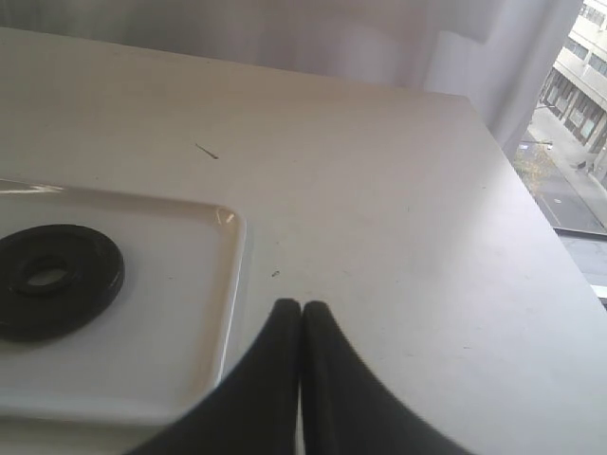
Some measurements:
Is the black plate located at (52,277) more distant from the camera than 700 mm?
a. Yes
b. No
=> b. No
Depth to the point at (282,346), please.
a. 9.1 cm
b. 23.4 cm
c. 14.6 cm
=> a. 9.1 cm
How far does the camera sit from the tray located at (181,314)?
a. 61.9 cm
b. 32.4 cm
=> b. 32.4 cm
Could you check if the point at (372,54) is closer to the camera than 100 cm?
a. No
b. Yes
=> b. Yes
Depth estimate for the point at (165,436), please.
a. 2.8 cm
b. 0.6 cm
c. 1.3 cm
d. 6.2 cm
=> d. 6.2 cm
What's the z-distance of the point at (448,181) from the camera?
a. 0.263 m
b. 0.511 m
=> b. 0.511 m
